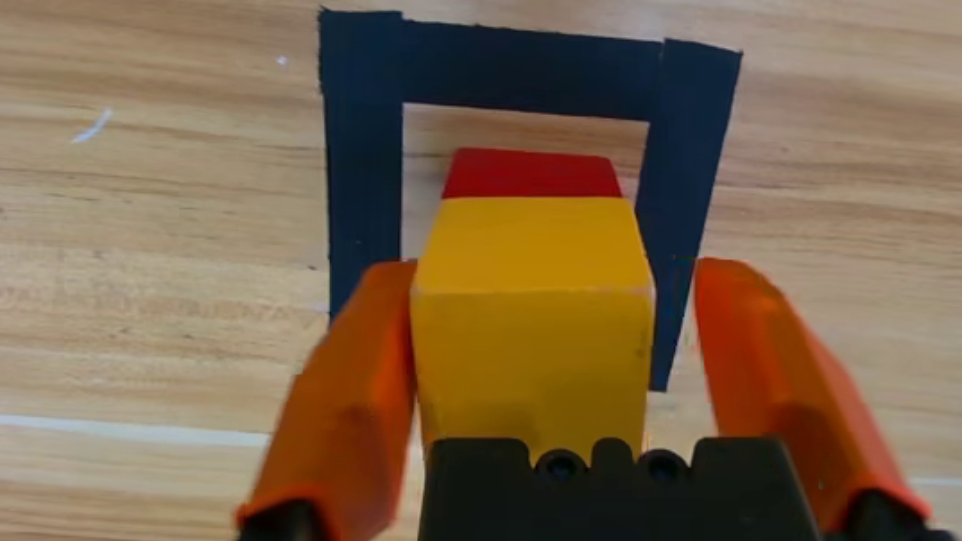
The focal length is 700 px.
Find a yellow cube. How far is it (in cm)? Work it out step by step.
Pixel: (534, 294)
Endpoints: (412, 328), (652, 328)
Size in the image = 652 - 412 = 240 px
Physical size ≈ 3.8 cm
Distance = focal length * physical size / size in the image = 700 * 3.8 / 240 = 11.1 cm
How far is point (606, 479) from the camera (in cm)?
7.9
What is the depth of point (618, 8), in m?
0.166
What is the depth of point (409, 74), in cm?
17.2
